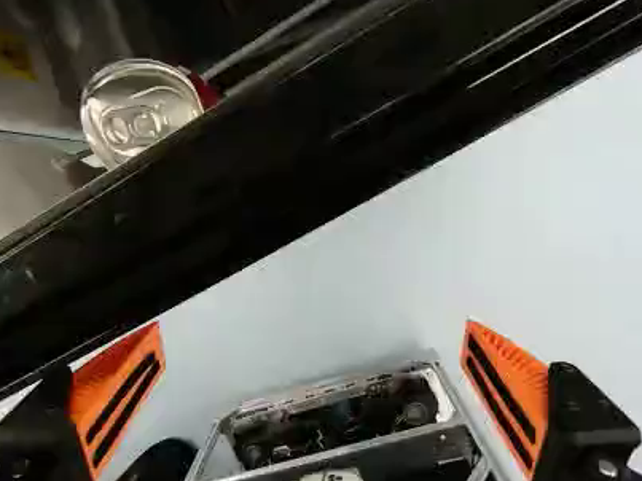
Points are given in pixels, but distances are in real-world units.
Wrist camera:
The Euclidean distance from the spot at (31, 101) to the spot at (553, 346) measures 1067 millimeters.
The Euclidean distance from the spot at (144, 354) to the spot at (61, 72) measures 225 millimeters.
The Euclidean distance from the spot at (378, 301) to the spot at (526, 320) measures 353 millimeters.
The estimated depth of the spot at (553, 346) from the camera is 922 millimeters.
